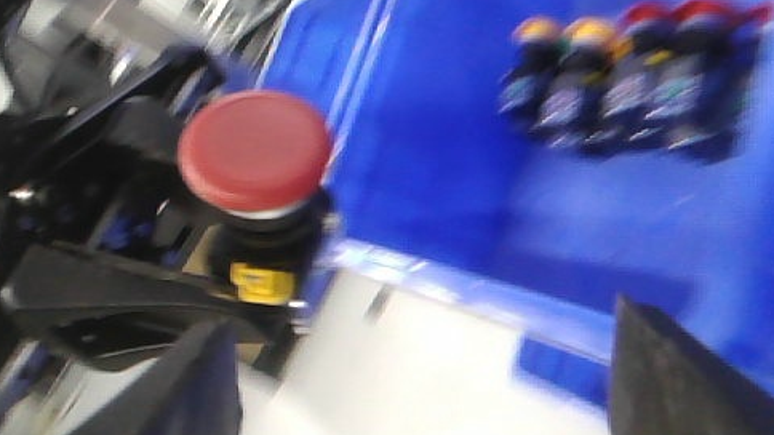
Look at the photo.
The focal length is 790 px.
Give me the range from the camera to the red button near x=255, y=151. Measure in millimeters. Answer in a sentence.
It's about 198 mm away.
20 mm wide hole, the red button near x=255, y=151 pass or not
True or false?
false
